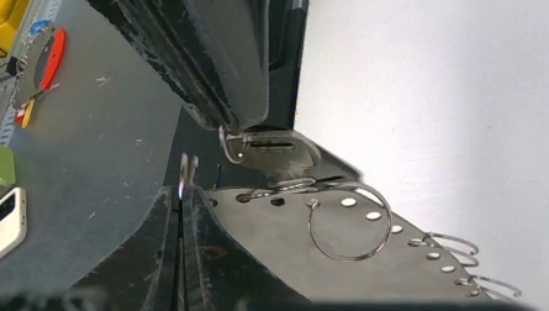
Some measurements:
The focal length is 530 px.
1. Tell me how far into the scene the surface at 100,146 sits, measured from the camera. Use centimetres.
59
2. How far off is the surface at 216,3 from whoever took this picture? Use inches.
4
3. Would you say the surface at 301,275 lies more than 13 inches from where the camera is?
no
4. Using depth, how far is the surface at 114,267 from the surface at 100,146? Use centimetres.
53
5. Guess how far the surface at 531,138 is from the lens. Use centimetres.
35
